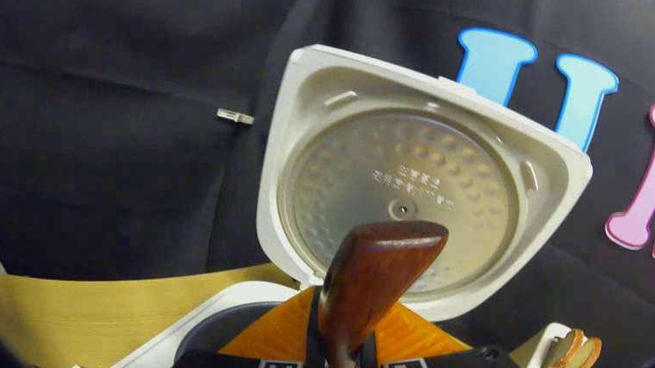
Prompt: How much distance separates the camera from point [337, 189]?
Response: Roughly 8.4in

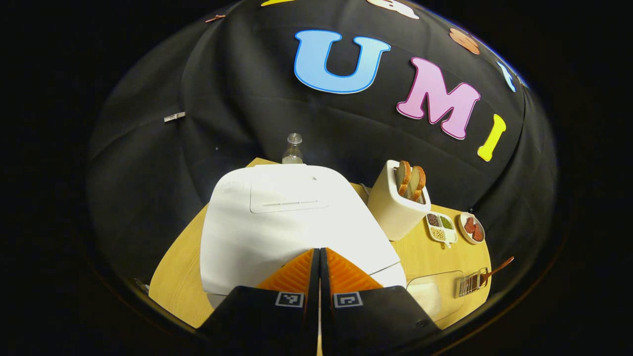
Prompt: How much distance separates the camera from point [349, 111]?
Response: Roughly 19.1in

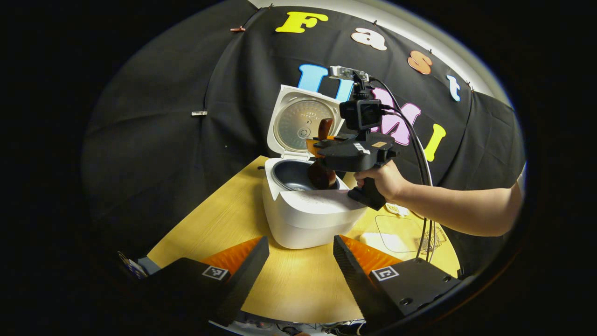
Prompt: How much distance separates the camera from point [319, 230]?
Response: Roughly 11.4in

